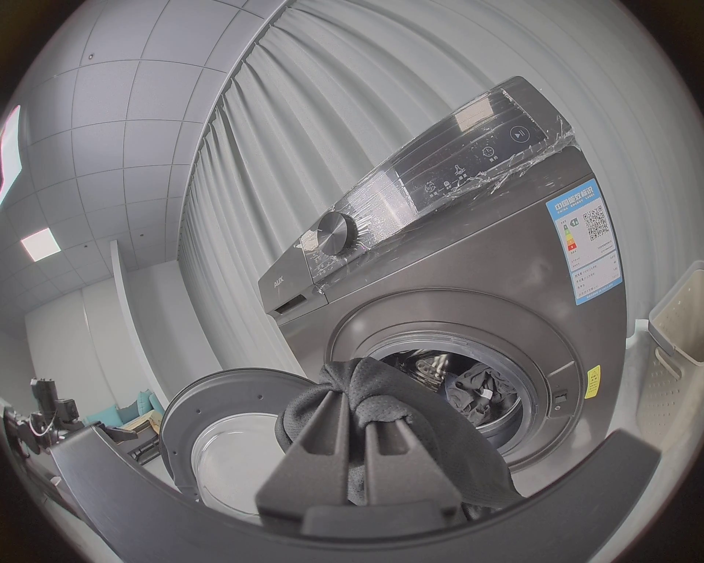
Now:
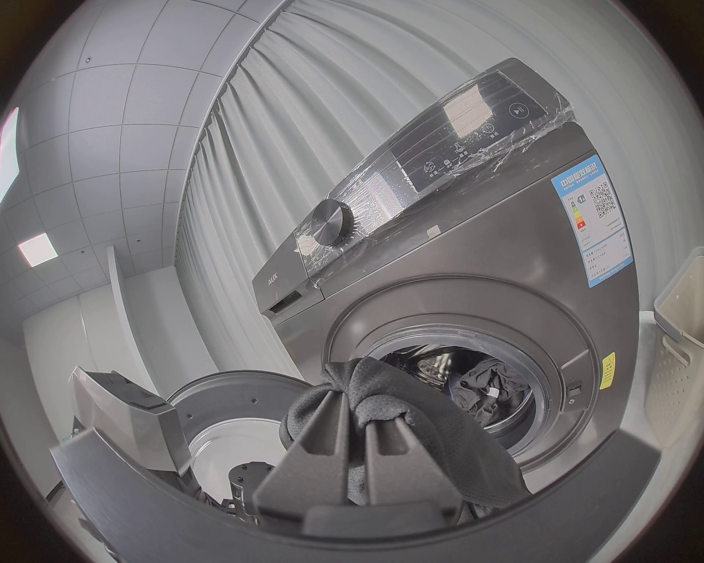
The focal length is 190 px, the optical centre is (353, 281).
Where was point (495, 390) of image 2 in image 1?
[489, 392]
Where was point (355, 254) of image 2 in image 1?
[358, 264]
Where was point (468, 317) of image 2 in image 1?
[461, 326]
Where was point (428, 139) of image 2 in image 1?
[429, 159]
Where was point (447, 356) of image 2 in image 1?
[444, 357]
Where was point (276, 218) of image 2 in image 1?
[281, 218]
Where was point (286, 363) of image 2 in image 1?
[288, 359]
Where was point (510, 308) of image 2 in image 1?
[501, 320]
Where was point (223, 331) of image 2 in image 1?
[225, 326]
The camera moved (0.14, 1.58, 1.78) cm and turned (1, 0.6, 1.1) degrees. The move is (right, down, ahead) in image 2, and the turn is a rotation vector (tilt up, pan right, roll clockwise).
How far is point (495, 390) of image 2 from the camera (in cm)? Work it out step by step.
Match in image 1: (489, 392)
Lens distortion: too large to triangulate
Estimated depth ≈ 34.1 cm
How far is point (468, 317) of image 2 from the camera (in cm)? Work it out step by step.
Match in image 1: (461, 326)
Lens distortion: too large to triangulate
Estimated depth ≈ 19.6 cm
